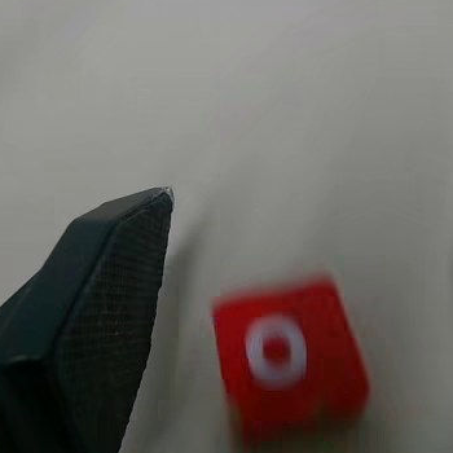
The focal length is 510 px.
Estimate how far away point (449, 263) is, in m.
0.12
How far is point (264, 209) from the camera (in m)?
0.14
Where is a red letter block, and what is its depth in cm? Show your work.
Location: (290, 355)
Endpoints: (274, 291), (306, 426)
Size in the image = √((306 - 274)² + (426 - 291)²) = 139 px
Physical size ≈ 2.6 cm
Depth = focal length · physical size / size in the image = 510 · 2.6 / 139 = 9.5 cm
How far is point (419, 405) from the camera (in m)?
0.10
